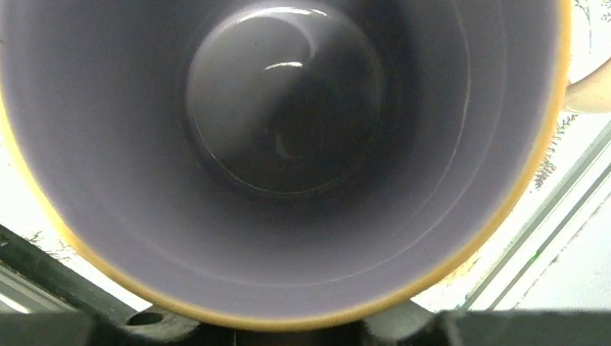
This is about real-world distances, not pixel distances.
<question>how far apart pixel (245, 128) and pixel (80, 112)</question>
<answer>85 millimeters</answer>
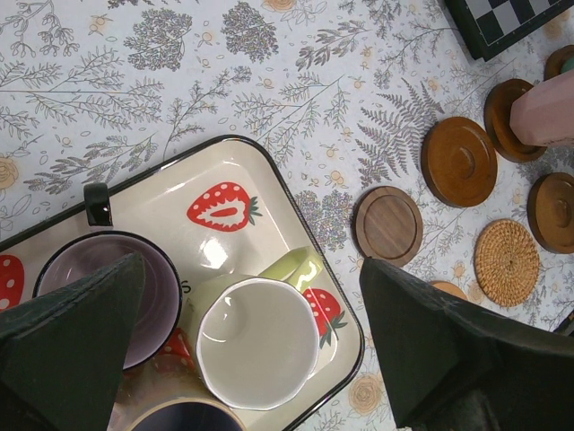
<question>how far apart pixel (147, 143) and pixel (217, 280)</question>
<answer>143 millimeters</answer>
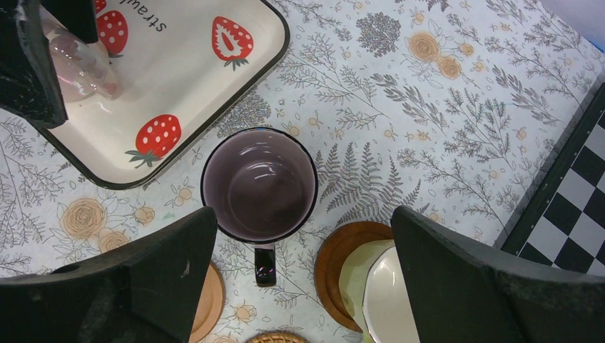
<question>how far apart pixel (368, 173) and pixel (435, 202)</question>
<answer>83 millimeters</answer>
